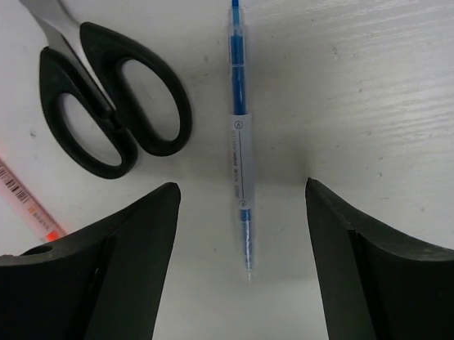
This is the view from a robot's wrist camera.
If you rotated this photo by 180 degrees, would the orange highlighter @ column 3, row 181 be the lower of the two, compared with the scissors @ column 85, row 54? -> No
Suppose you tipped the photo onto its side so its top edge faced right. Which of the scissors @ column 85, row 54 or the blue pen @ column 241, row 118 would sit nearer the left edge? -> The blue pen
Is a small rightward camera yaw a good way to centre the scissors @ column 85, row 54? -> No
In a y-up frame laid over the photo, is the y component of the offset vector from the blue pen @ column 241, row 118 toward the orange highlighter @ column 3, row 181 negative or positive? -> Negative
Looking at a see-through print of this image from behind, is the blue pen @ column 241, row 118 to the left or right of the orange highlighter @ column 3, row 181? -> Left
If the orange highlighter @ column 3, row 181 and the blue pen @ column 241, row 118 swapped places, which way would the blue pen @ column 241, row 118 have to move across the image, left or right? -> Left
